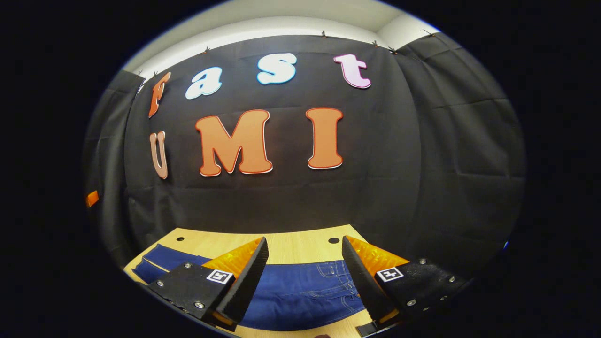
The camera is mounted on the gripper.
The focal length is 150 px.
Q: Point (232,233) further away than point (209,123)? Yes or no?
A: Yes.
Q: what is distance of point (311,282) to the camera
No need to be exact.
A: 34 cm.
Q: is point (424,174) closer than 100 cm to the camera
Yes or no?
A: Yes.
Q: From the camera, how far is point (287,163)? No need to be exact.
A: 68 cm.
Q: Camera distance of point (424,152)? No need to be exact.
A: 57 cm.
